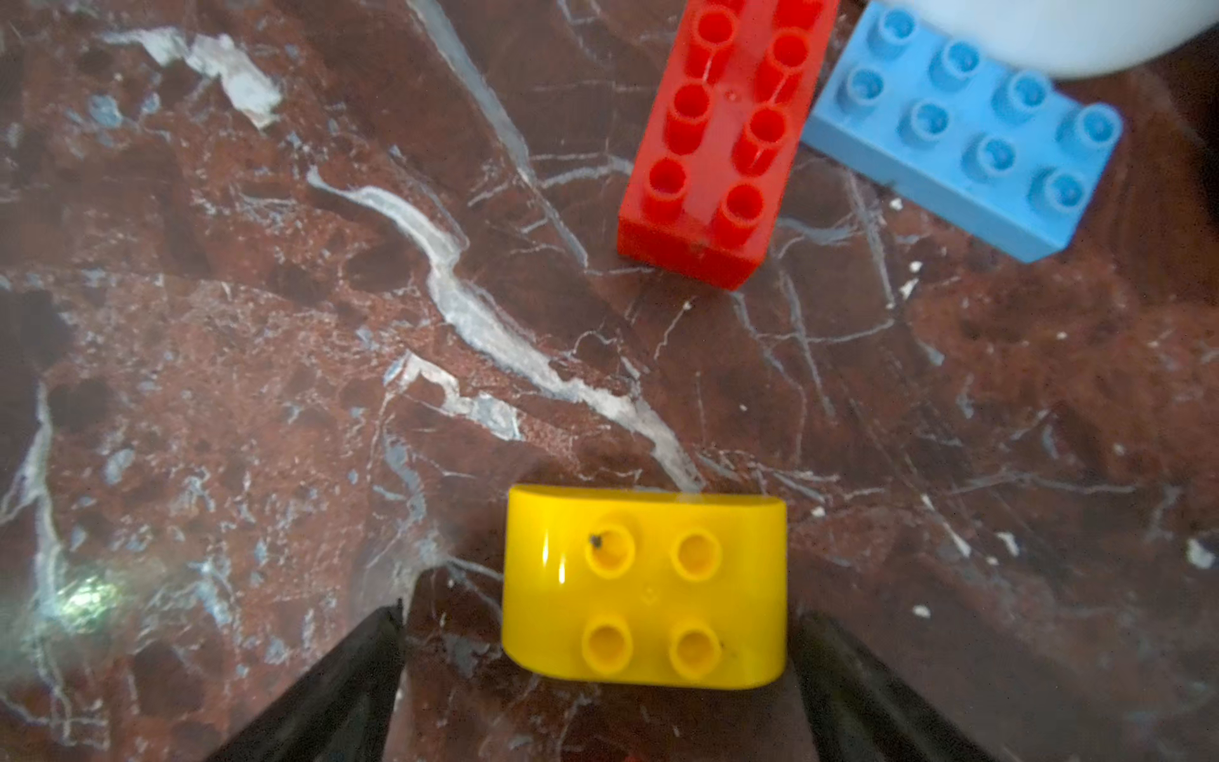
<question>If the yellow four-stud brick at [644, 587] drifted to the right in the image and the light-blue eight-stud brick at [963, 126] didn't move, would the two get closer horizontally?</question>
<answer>yes</answer>
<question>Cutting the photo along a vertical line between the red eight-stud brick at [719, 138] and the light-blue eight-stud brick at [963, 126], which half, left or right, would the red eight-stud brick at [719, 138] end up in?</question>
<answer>left</answer>
